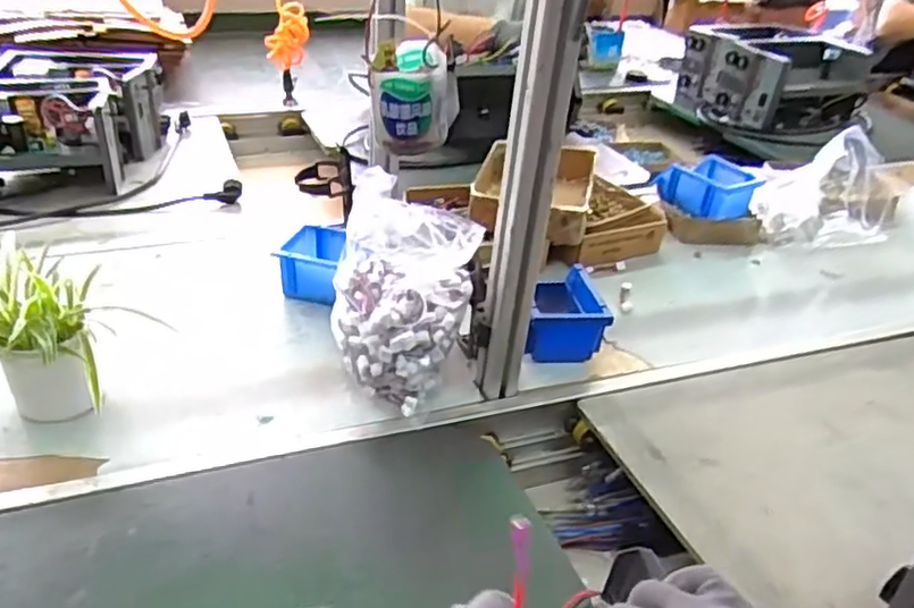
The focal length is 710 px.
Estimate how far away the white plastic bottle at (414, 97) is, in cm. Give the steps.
Edge pixels: (415, 38), (415, 154)
True size ≈ 9.5 cm
Apparent size = 154 − 38 = 116 px
Distance from the camera = focal length × true size ÷ apparent size = 710 × 9.5 ÷ 116 = 58.1 cm
